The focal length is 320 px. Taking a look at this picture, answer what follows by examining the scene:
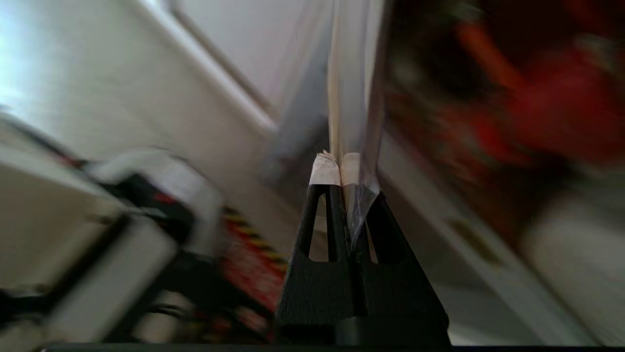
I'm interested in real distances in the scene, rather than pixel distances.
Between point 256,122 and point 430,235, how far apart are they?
0.95 m

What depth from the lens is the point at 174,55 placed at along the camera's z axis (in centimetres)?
133.0

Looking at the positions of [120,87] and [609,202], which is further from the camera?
[120,87]

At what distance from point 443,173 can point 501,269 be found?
0.17 meters

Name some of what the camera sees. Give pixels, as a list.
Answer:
- inspection card [349,97]

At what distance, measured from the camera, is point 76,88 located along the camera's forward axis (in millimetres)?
1225

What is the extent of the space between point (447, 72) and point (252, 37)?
26.39 inches

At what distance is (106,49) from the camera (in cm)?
127.5

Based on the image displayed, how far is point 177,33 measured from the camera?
3.973 ft

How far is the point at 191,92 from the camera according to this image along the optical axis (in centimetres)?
132.1

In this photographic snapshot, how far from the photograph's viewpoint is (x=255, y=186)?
4.288ft

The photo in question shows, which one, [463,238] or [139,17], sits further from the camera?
[139,17]

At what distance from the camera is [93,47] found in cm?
126.5

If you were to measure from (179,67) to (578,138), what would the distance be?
1378 millimetres

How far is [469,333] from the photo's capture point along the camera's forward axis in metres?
0.71

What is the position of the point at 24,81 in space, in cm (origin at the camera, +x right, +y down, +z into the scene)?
(-107.1, -34.4, 119.1)

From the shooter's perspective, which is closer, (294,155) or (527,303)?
(527,303)

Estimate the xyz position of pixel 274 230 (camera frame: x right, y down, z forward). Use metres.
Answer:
(-0.151, 0.229, 1.292)
